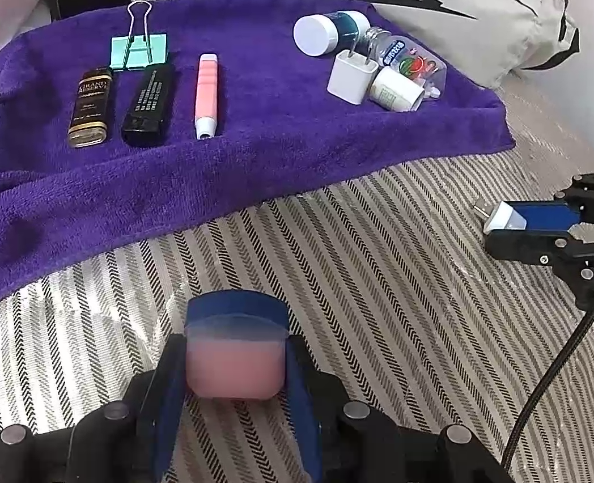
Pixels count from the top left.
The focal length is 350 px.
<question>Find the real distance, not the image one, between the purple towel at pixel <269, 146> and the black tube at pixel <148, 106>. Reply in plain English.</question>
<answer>Around 82 millimeters, point to point.</answer>
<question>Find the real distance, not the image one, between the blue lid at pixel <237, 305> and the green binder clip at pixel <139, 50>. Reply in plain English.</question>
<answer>Around 205 millimeters, point to point.</answer>
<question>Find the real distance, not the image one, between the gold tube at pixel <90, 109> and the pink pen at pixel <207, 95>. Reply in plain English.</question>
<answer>Around 68 millimeters, point to point.</answer>
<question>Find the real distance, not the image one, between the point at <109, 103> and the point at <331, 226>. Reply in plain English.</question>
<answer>Around 150 millimeters, point to point.</answer>
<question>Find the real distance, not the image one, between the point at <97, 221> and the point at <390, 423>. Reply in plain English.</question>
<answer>Around 125 millimeters, point to point.</answer>
